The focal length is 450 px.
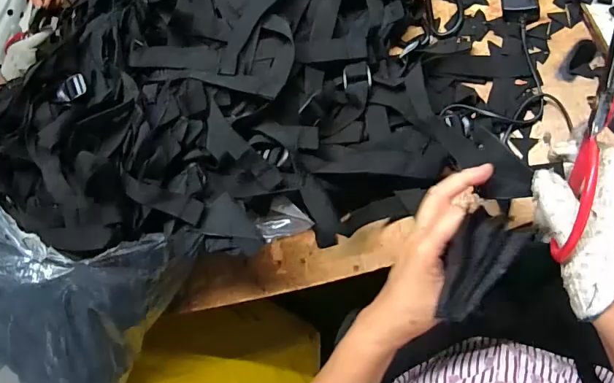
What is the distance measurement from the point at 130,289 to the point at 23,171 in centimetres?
20.1

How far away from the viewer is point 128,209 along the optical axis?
485 millimetres

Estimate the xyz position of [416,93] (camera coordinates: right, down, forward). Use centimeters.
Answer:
(12.0, -10.8, 47.9)

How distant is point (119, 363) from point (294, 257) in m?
0.302

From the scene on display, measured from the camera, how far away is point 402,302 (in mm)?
343

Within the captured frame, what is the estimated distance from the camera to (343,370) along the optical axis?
0.368m

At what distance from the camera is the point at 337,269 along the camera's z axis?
0.547 m

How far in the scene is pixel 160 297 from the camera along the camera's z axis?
0.582 metres

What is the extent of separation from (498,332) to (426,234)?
232mm

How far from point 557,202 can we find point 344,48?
32.6cm

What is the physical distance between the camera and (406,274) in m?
0.343

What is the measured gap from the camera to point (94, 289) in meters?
0.486

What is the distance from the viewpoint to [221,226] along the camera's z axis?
0.487 metres

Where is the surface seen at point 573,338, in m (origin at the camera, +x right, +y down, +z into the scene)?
(0.287, 0.172, 0.417)

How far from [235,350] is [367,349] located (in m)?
0.717

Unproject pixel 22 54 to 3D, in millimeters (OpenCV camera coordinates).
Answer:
(-682, -297, 876)

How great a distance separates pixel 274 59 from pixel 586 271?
1.249 ft

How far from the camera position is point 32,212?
48.6 centimetres
